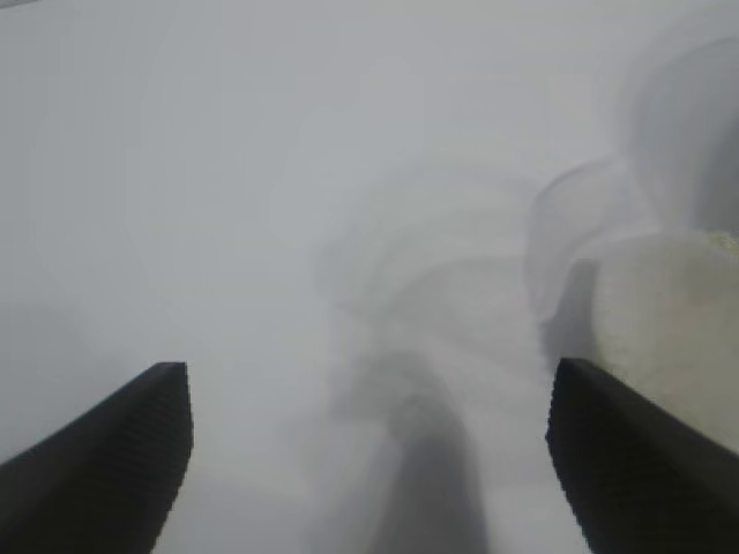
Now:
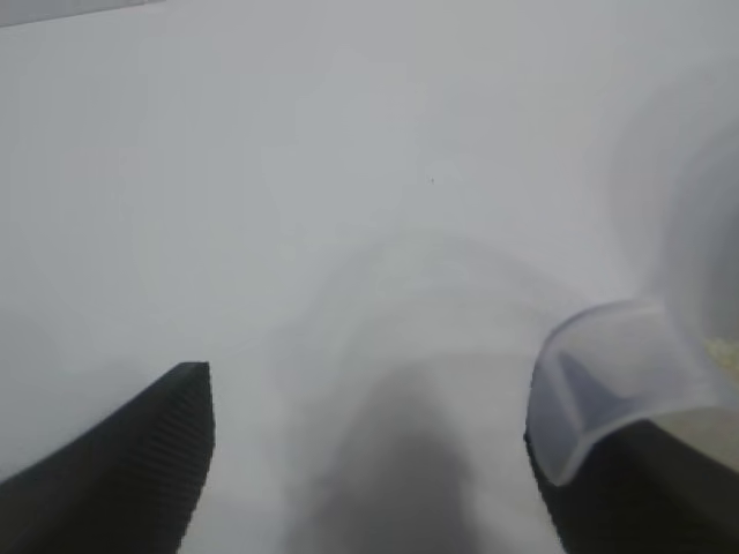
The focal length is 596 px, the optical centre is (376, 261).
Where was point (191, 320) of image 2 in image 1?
[238, 248]
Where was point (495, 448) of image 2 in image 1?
[503, 339]
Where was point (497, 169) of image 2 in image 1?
[504, 109]
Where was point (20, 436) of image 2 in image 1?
[102, 344]
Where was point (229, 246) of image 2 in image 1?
[266, 186]
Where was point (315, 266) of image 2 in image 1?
[343, 199]
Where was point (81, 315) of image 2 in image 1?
[143, 248]
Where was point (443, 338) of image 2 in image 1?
[458, 254]
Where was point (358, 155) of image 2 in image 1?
[378, 103]
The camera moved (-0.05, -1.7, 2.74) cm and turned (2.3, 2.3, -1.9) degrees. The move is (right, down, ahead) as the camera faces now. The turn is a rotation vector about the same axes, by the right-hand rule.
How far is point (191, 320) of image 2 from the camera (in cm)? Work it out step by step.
Same point in image 1: (238, 248)
Lens distortion: small
Without the rotation = (238, 248) rotated by (-2.3, -2.3, 1.9) degrees = (213, 267)
Shift in y = 267 - 320 = -53 px
Pixels from centre = 267 - 261 = 6 px
Depth = (focal length · move down - pixels from centre · move ahead) / shift = (596 · (-1.7) - 6 · 2.74) / (-53) = (-1013.2 - 16.44) / (-53) = -1029.64 / (-53) = 19.4 cm
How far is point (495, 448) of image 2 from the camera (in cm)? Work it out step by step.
Same point in image 1: (503, 339)
Lens distortion: small
Without the rotation = (503, 339) rotated by (-2.3, -2.3, 1.9) degrees = (476, 367)
Shift in y = 367 - 448 = -81 px
Pixels from centre = 367 - 261 = 106 px
Depth = (focal length · move down - pixels from centre · move ahead) / shift = (596 · (-1.7) - 106 · 2.74) / (-81) = (-1013.2 - 290.44) / (-81) = -1303.64 / (-81) = 16.1 cm
